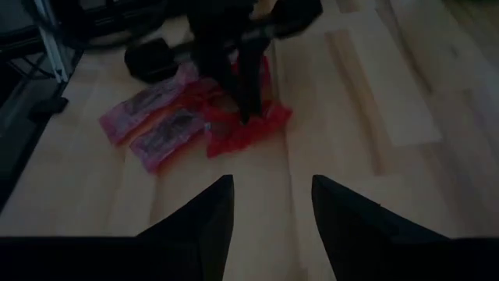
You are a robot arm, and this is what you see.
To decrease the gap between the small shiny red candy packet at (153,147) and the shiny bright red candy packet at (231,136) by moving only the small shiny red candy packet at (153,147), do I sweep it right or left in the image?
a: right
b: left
a
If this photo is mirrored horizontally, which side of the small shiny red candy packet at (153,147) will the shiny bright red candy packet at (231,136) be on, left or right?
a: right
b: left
b
